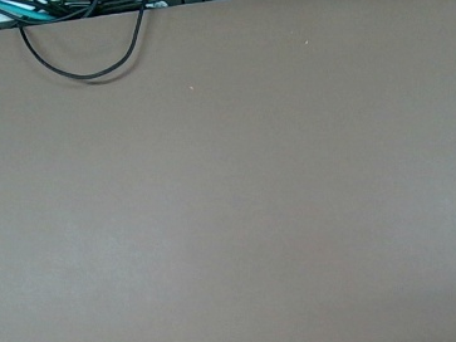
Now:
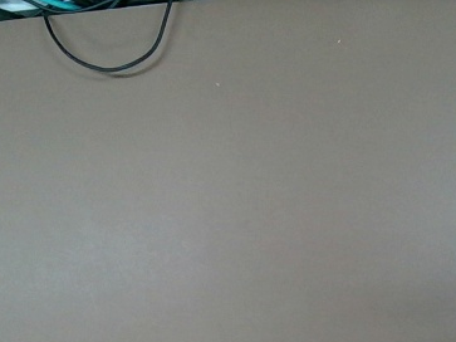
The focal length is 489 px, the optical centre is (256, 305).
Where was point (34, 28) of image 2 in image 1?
[10, 39]
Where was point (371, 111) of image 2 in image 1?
[340, 108]
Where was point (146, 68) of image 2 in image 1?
[121, 74]
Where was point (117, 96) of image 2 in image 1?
[94, 102]
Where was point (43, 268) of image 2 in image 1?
[28, 272]
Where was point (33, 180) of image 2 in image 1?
[14, 187]
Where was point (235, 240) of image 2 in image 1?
[214, 238]
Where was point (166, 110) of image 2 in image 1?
[142, 114]
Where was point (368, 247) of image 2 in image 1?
[343, 239]
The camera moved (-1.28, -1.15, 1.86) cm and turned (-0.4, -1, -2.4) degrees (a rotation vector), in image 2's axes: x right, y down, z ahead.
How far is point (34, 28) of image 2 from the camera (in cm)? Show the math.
Same point in image 1: (10, 39)
Lens distortion: small
Without the rotation = (10, 39) rotated by (0.4, 1, 2.4) degrees = (31, 27)
Disparity in x = 31 − 34 = -3 px, too small to triangulate
Estimated depth ≈ 59.3 cm
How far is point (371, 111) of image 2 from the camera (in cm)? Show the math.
Same point in image 1: (340, 108)
Lens distortion: small
Without the rotation = (340, 108) rotated by (0.4, 1, 2.4) degrees = (357, 107)
Disparity in x = 357 − 371 = -14 px
Pixels from centre = 357 − 256 = 101 px
Depth = (focal length × move right − pixels from centre × move ahead) ÷ disparity = (489 × (-1.28) − 101 × 1.86) ÷ (-14) = (-625.92 − 187.86) ÷ (-14) = -813.78 ÷ (-14) = 58.1 cm
